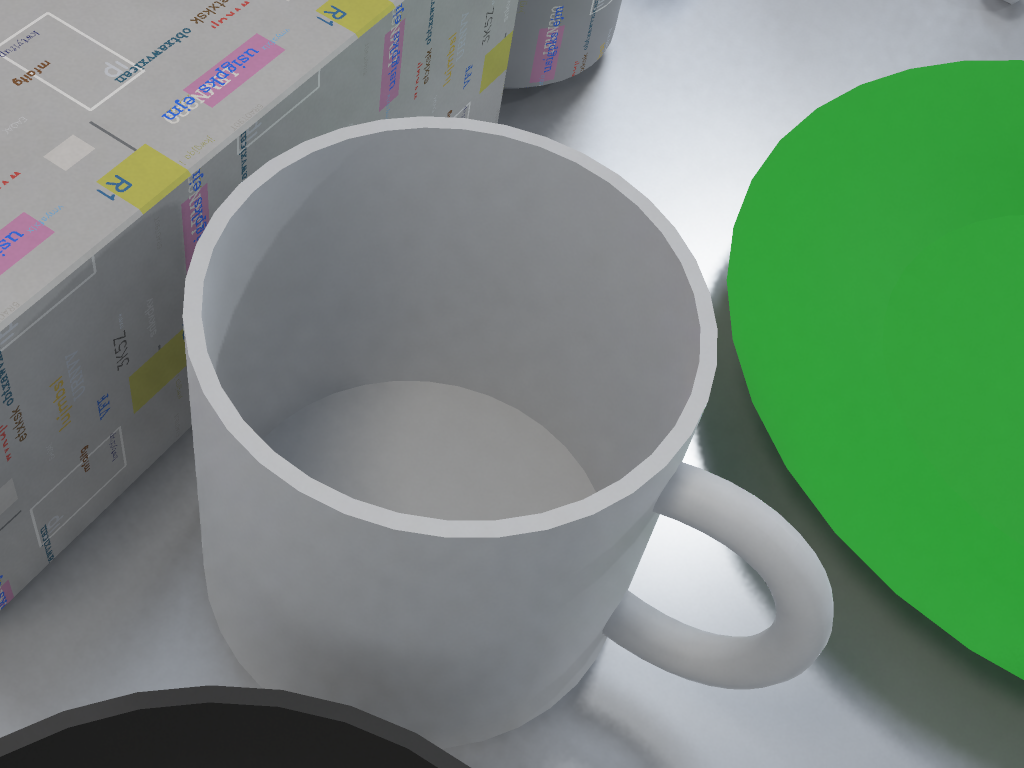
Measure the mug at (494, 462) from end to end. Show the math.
Actual size ≈ 12.0 cm
Opposite edges: (429, 117), (542, 712)
Size in the image = √((542 − 429)² + (712 − 117)²) = 606 px
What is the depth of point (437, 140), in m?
0.27
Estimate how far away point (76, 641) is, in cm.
28.6
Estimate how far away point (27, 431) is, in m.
0.26
